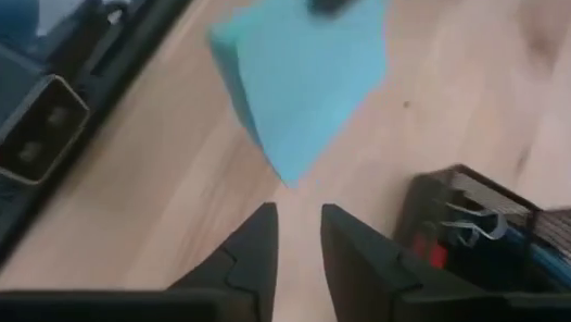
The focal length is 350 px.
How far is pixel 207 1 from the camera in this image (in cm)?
20.8

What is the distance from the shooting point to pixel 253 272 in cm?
6.3

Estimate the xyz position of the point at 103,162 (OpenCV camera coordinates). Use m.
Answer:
(-0.093, 0.001, 0.175)

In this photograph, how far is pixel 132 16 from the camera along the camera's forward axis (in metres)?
0.188

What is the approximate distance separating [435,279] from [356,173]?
0.484 feet

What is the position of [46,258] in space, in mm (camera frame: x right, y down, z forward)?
(-113, 46, 159)

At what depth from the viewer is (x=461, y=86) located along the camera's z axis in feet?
0.793

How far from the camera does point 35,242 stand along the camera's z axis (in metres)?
0.159

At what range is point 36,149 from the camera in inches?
5.33

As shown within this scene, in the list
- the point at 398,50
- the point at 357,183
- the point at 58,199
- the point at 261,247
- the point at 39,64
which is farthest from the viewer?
the point at 398,50

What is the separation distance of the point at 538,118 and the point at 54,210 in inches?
11.93

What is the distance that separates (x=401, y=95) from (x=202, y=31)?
12.8 centimetres

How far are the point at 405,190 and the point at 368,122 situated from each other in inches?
1.82

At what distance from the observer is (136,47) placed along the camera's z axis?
0.185 m

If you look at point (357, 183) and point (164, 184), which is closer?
point (164, 184)

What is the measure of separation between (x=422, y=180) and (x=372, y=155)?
3.4 cm

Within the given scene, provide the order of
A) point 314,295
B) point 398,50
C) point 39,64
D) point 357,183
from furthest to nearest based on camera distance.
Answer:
1. point 398,50
2. point 357,183
3. point 314,295
4. point 39,64

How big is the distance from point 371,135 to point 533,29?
158 mm

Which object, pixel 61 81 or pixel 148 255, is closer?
pixel 61 81

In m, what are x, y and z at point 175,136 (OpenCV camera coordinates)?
(-0.059, -0.013, 0.187)

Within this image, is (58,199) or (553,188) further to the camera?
(553,188)

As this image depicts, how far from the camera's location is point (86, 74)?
0.159m

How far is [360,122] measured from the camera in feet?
0.711
